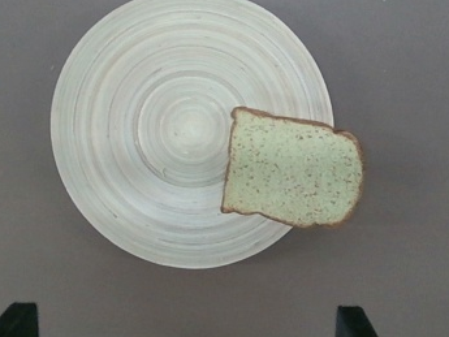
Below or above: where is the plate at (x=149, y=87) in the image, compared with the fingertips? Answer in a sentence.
In the image, the plate at (x=149, y=87) is above the fingertips.
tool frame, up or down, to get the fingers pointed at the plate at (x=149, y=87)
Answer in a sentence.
Go up.
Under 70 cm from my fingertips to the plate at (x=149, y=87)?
yes
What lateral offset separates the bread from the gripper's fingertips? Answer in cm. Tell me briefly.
8.4 cm to the right or so.
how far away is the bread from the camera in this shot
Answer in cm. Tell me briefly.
Roughly 51.8 cm.
